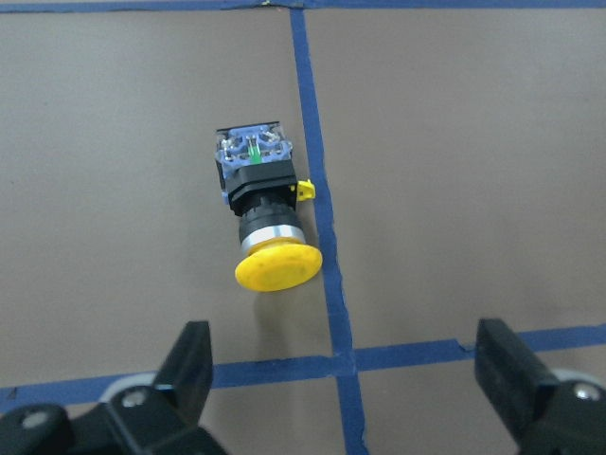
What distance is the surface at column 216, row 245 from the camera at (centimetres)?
22.0

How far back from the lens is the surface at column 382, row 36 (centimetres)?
29.5

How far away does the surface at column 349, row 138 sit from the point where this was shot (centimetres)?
25.5

